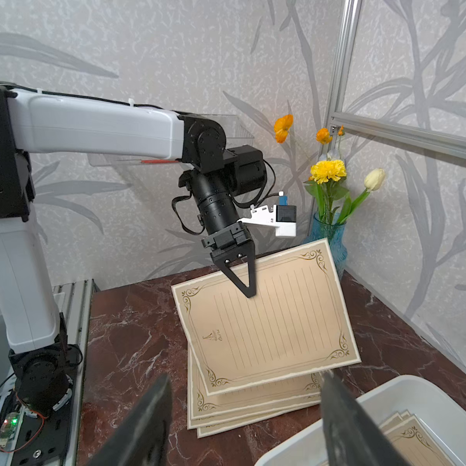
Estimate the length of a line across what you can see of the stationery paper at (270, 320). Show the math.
True size ≈ 25.1 cm
Endpoints: (189, 343), (343, 300)
Size in the image = √((343 − 189)² + (343 − 300)²) = 160 px
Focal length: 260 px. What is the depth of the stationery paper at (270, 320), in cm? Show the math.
Distance from the camera = focal length × true size / size in the image = 260 × 25.1 / 160 = 40.8 cm
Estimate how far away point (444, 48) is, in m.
0.51
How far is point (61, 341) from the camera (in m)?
0.41
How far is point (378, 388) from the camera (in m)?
0.42
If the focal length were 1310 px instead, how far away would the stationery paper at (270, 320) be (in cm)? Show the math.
Distance from the camera = focal length × true size / size in the image = 1310 × 25.1 / 160 = 205.5 cm
